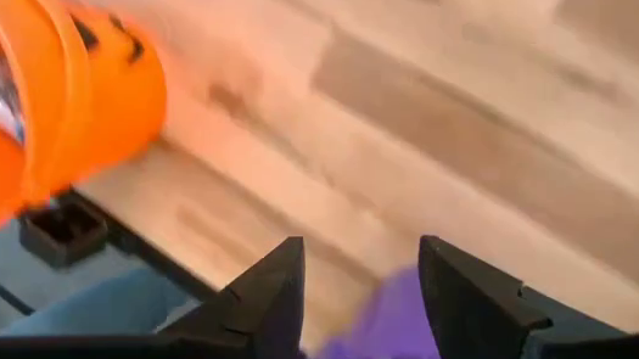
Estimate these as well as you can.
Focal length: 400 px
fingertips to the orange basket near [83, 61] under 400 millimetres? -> yes
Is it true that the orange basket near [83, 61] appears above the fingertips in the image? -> yes
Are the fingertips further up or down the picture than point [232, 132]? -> down
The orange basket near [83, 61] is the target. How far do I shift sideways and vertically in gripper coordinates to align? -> left 142 millimetres, up 44 millimetres
